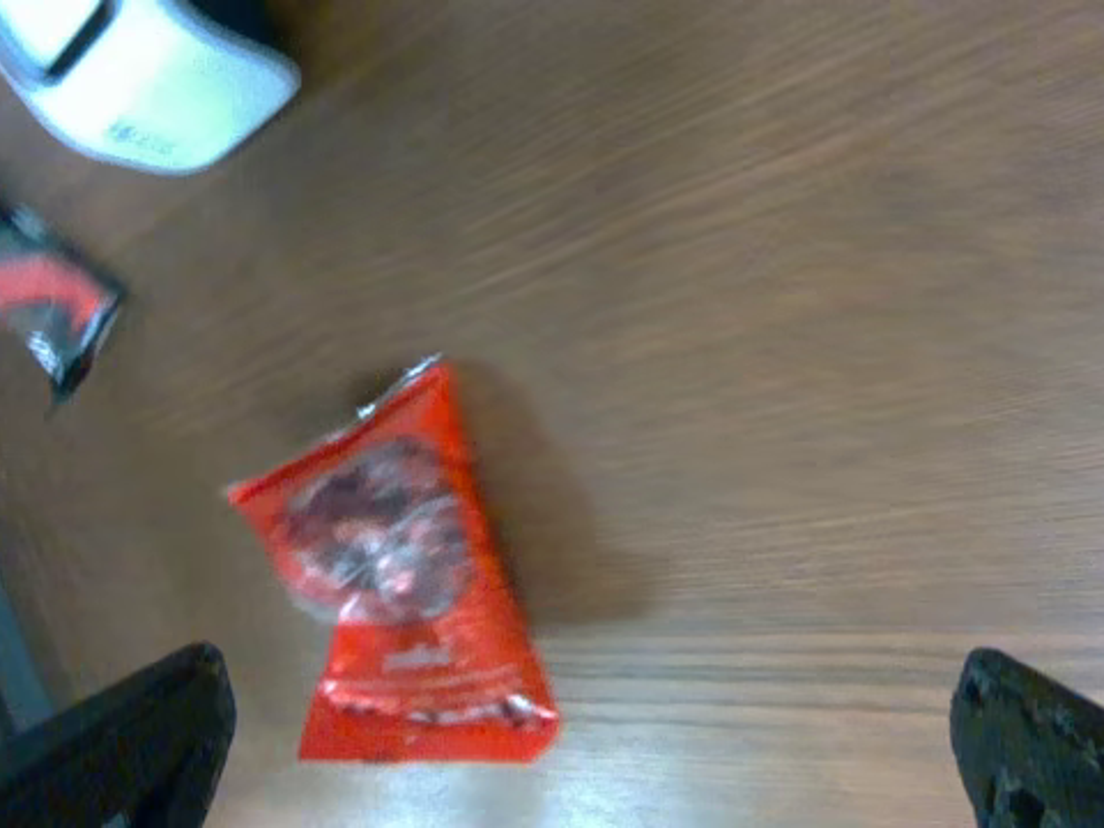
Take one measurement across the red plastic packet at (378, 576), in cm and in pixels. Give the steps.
True size ≈ 13.0 cm
Edges: (335, 437), (436, 759)
Size in pixels = √((436 - 335)² + (759 - 437)²) = 337 px
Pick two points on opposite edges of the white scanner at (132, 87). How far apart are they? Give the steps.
True size ≈ 10.5 cm
Edges: (14, 87), (295, 87)
Size in pixels = 295 - 14 = 281 px
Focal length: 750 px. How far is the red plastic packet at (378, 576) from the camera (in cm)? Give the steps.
Depth = focal length · true size / size in pixels = 750 · 13.0 / 337 = 28.9 cm
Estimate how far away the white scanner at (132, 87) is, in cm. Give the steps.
Depth = focal length · true size / size in pixels = 750 · 10.5 / 281 = 28.0 cm
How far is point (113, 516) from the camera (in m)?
0.457
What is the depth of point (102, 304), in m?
0.390
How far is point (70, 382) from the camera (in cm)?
40.7
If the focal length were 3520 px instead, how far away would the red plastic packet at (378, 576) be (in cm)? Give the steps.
Depth = focal length · true size / size in pixels = 3520 · 13.0 / 337 = 135.8 cm
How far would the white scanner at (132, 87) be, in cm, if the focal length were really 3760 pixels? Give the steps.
Depth = focal length · true size / size in pixels = 3760 · 10.5 / 281 = 140.5 cm
